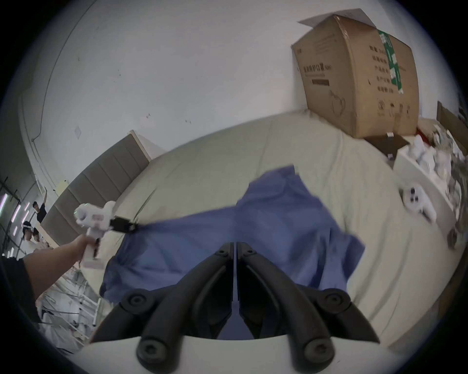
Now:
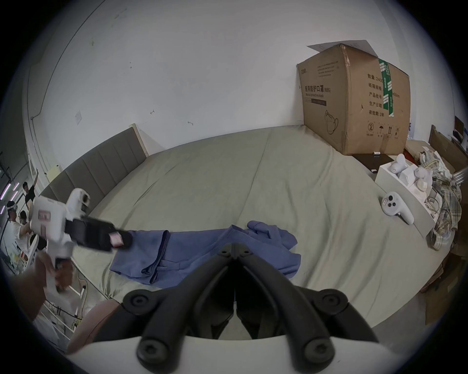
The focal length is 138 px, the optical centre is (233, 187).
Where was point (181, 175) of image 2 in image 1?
[181, 178]
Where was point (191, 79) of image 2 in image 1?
[183, 76]
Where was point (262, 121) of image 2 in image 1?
[263, 110]
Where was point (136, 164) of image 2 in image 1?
[139, 171]
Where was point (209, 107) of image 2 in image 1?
[205, 103]
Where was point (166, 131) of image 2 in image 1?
[165, 133]
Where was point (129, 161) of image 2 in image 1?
[131, 168]
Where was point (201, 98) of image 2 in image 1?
[195, 94]
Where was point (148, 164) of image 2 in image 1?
[151, 169]
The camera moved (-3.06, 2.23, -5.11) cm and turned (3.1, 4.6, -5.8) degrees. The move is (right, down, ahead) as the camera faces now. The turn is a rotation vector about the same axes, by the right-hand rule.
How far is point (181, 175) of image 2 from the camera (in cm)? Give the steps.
Same point in image 1: (181, 178)
Lens distortion: small
Without the rotation = (181, 178) rotated by (-3.1, -4.6, 5.8) degrees = (169, 179)
Parallax in x = 169 − 181 = -12 px
Pixels from centre = 169 − 233 = -64 px
Depth = (focal length × move right − pixels from centre × move ahead) / parallax = (138 × (-3.06) − (-64) × (-5.11)) / (-12) = (-422.28 − 327.04) / (-12) = -749.32 / (-12) = 62.4 cm
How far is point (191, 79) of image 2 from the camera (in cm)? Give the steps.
Same point in image 1: (183, 76)
Lens distortion: too large to triangulate
Estimated depth ≈ 82.7 cm
